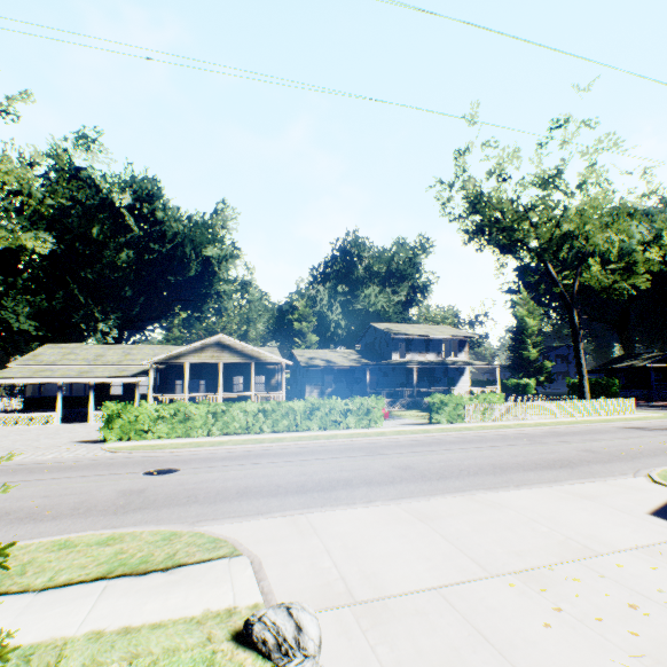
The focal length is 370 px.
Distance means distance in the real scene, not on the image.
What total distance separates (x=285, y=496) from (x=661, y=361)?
56416mm

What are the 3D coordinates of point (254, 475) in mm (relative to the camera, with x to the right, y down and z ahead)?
(-2436, 4423, 11259)

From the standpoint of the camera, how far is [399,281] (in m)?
61.7

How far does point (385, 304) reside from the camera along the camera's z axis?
57.3m

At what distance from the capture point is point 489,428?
2068 cm

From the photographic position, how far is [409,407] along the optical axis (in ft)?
128

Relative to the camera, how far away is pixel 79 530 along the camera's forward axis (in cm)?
723

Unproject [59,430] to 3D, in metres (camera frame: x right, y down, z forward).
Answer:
(-17.62, 6.28, 23.50)

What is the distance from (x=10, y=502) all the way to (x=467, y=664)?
10.7 m

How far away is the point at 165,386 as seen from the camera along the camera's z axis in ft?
103

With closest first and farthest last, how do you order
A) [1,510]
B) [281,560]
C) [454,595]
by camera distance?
[454,595], [281,560], [1,510]

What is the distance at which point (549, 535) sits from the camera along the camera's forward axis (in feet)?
21.2

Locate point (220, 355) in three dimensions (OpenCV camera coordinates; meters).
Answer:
(-9.01, 1.86, 29.32)

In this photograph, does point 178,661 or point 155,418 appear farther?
point 155,418

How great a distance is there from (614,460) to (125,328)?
65579 millimetres

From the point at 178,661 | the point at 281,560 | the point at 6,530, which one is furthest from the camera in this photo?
the point at 6,530

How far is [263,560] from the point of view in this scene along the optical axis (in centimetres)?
568

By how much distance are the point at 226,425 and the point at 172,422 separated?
8.61 ft

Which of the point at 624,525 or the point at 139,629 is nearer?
the point at 139,629

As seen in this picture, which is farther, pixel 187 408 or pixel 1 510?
pixel 187 408

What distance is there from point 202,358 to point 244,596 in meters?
25.9

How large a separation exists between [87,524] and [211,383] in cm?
2559

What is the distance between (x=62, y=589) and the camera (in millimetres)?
4902
